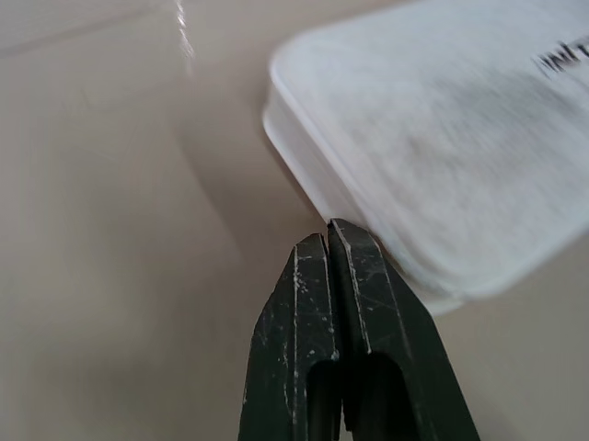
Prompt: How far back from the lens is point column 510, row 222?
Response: Close to 3.6 inches.

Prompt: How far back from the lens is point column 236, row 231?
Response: Close to 4.2 inches.

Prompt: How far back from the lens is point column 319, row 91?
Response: Close to 4.1 inches.

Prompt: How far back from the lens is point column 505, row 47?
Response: Close to 4.9 inches.

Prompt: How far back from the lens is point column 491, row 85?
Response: Close to 4.6 inches.

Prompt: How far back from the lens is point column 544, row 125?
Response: Close to 4.3 inches.

